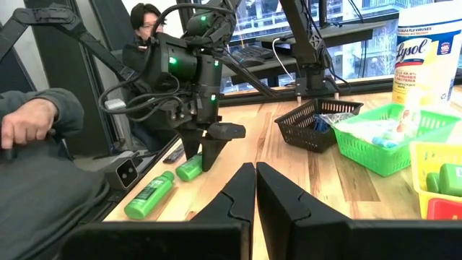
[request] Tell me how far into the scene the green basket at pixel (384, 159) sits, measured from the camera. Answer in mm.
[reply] approx. 331 mm
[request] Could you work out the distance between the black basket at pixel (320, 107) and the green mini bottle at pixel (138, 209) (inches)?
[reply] approx. 17.2 in
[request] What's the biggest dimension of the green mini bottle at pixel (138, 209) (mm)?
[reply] approx. 97 mm
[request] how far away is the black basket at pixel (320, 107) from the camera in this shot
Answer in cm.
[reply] approx. 55.6 cm
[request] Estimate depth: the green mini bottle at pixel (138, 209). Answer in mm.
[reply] approx. 345 mm
